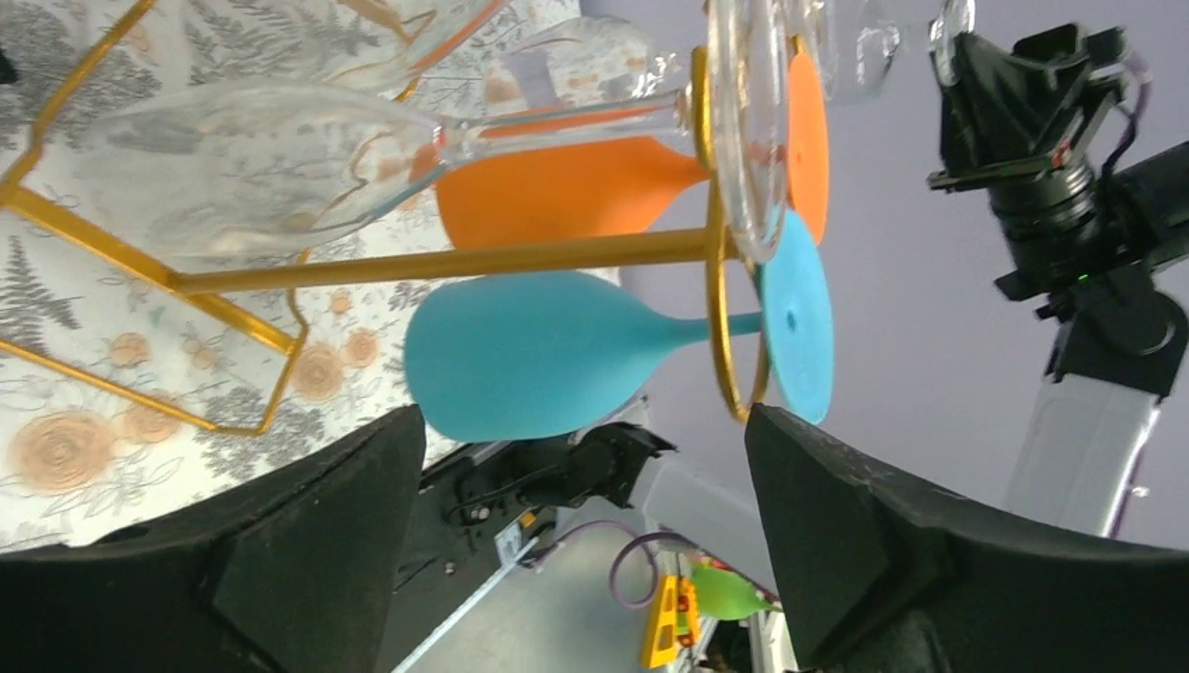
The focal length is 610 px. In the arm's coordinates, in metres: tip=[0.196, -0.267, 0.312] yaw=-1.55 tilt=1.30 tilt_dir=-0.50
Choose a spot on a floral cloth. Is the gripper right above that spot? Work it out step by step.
Floral cloth: at (105, 463)
Spot straight below the gripper: (53, 415)
Offset right in the picture ≈ 0.023 m
Offset up in the picture ≈ -0.025 m
Picture right, in the arm's axes = (cos(yaw), sin(yaw)) = (cos(-1.55), sin(-1.55)) = (0.021, -1.000)
Picture up, in the arm's axes = (-sin(yaw), cos(yaw)) = (1.000, 0.021)
Move = offset right × picture right + offset up × picture up = 0.023 × (0.021, -1.000) + (-0.025) × (1.000, 0.021) = (-0.025, -0.024) m
New position = tip + move = (0.196, -0.267) + (-0.025, -0.024) = (0.171, -0.291) m
Distance to move = √((-0.025)² + (-0.024)²) = 0.035 m
Lined up (within 0.02 m)? 0.035 ≥ 0.02, so no
